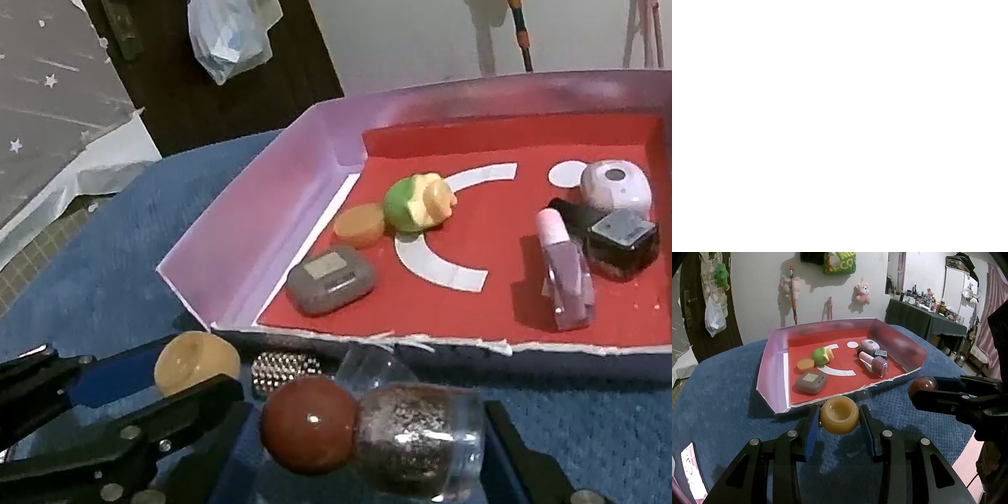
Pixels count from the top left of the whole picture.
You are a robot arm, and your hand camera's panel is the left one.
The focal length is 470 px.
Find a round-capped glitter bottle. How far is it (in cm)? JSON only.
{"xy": [408, 437], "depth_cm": 10.5}
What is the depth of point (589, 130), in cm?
31.3
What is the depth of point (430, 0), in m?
1.227
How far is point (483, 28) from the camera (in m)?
1.228
